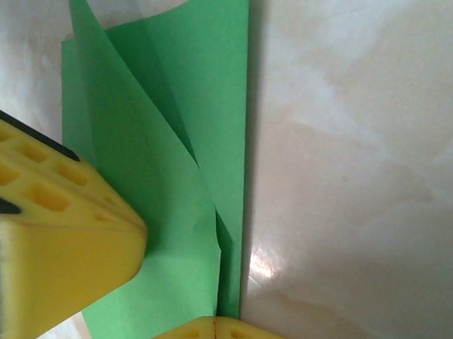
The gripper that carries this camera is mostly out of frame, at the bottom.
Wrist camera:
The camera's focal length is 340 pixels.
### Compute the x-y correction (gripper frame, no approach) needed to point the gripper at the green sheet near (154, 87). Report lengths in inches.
left 0.7, then up 2.4

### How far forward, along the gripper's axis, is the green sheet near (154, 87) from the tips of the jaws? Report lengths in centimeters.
3.5

